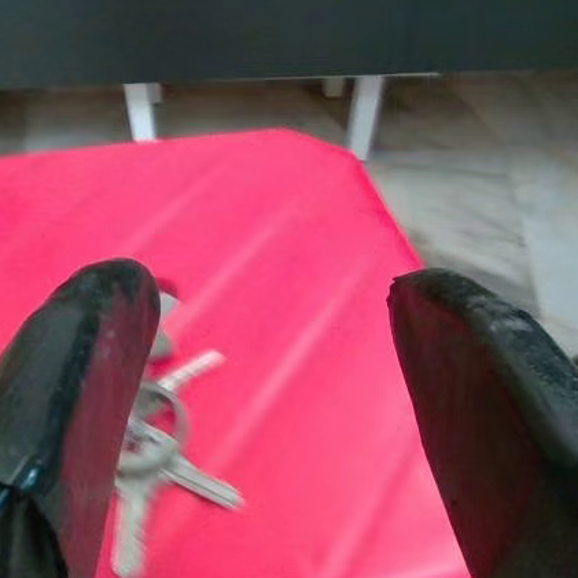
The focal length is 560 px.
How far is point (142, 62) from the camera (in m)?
0.830
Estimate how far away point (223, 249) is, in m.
0.257
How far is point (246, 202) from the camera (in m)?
0.282
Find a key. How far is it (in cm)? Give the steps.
Location: (180, 471)
Endpoints: (167, 463), (238, 506)
Size in the image = sqrt((238 - 167)**2 + (506 - 463)**2) = 83 px
Physical size ~ 2.6 cm
Depth = focal length * physical size / size in the image = 560 * 2.6 / 83 = 17.5 cm
